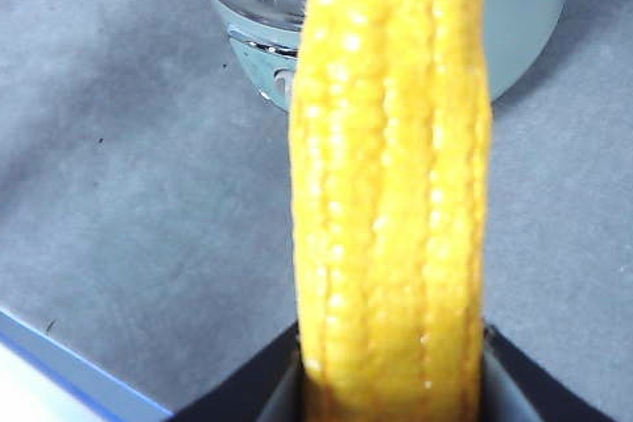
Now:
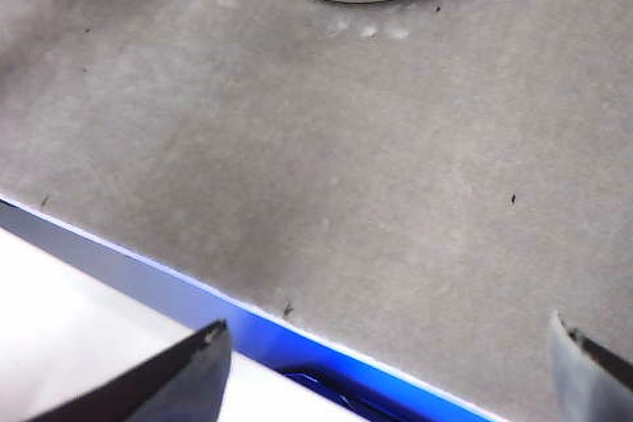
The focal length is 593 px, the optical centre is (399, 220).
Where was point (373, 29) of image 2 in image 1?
hidden
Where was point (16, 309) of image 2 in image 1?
out of view
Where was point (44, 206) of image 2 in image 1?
[49, 331]
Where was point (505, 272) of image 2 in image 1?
out of view
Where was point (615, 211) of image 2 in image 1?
[628, 393]
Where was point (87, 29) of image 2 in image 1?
[101, 140]
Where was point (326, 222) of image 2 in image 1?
hidden
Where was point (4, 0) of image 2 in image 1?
[21, 101]
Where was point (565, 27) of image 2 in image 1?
[583, 175]
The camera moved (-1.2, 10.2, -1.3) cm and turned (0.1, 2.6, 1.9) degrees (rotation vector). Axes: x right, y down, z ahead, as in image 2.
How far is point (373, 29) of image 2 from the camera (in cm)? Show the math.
In image 1: hidden, so can't triangulate
Depth ~ 44.7 cm
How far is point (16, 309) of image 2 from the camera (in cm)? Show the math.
In image 1: out of view, so can't triangulate
Depth ~ 41.6 cm
